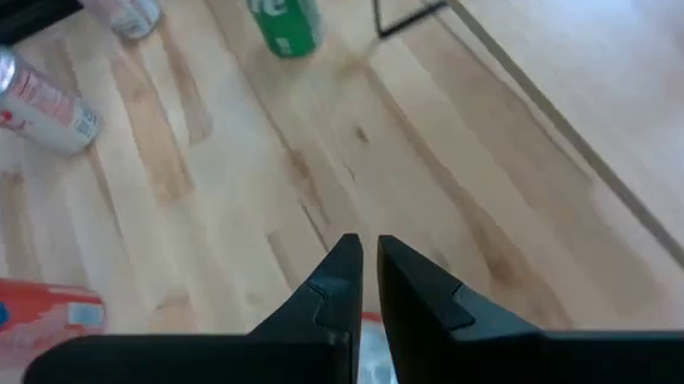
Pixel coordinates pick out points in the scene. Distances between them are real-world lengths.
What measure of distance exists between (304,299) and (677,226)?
0.200 m

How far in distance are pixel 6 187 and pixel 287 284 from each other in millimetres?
355

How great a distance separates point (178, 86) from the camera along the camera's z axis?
0.446m

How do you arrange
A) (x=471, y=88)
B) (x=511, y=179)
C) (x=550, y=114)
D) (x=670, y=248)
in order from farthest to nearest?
(x=471, y=88)
(x=511, y=179)
(x=550, y=114)
(x=670, y=248)

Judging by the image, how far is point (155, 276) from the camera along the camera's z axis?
37.3 cm

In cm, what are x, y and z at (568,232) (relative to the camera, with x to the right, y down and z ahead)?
(19.1, 3.4, 32.7)

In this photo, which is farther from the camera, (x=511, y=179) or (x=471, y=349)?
(x=511, y=179)

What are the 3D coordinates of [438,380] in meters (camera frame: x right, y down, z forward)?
(0.015, 0.030, 0.062)

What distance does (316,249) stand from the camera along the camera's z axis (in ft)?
1.170

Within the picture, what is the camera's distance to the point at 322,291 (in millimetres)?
71

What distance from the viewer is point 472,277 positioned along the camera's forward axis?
328mm

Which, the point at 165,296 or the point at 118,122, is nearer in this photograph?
the point at 165,296

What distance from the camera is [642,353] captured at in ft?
0.114

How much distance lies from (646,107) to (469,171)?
0.534 feet

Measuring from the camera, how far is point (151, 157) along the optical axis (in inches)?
16.52

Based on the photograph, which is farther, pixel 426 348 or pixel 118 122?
pixel 118 122

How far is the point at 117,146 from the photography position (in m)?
0.432

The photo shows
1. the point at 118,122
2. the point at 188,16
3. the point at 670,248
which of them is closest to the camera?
the point at 670,248

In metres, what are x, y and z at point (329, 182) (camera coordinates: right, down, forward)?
(-0.012, -0.009, 0.376)

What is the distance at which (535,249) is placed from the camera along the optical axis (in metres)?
0.327

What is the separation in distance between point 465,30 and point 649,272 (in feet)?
0.917

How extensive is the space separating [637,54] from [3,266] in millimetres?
572

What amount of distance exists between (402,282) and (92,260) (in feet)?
1.346
